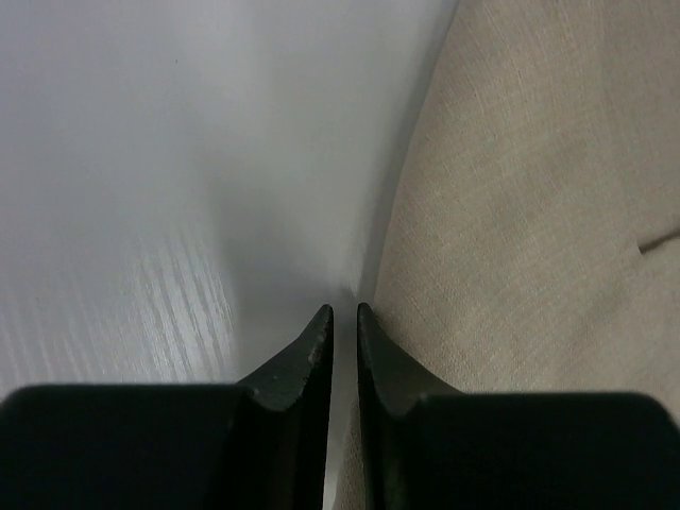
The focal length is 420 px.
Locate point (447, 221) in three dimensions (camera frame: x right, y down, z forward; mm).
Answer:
(37, -13, 150)

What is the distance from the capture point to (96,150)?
0.13m

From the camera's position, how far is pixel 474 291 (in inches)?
6.10

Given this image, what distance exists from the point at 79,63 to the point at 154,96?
23 millimetres

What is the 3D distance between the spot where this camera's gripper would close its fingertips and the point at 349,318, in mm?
5

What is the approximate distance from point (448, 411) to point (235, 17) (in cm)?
13.8

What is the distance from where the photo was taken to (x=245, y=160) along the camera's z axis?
0.14 metres

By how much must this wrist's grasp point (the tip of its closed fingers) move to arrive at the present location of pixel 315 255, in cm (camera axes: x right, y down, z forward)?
(-0.9, -1.9, -0.4)

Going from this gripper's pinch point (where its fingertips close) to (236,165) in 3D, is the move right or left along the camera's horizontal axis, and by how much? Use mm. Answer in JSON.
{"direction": "left", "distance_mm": 34}

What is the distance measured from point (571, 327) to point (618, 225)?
0.153 feet

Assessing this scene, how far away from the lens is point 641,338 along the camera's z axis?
0.579ft

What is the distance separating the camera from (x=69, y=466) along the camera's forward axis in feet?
0.10

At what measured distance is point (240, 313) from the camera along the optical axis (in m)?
0.14

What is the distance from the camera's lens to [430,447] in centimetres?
3.8

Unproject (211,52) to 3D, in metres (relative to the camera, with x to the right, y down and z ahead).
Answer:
(-0.042, -0.065, 0.131)

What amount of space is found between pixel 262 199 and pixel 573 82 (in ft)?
0.41

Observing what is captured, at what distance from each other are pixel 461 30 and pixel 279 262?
10.2 cm

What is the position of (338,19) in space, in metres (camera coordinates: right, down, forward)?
(-0.003, -0.079, 0.137)

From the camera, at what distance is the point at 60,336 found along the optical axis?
0.433ft

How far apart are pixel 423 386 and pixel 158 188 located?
0.338 feet

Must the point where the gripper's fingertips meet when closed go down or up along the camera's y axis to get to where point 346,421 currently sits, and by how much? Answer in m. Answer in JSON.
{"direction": "down", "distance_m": 0.044}

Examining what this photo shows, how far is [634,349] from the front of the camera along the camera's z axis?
176mm

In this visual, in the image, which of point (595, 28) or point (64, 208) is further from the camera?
point (595, 28)

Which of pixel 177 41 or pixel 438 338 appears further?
pixel 438 338
